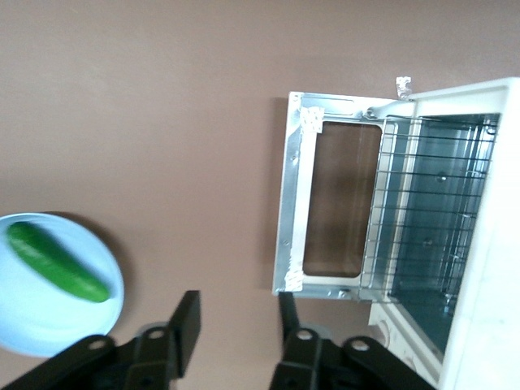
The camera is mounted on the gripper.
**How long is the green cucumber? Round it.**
roughly 15 cm

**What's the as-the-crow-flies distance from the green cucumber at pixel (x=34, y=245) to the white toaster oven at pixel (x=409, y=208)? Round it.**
roughly 51 cm

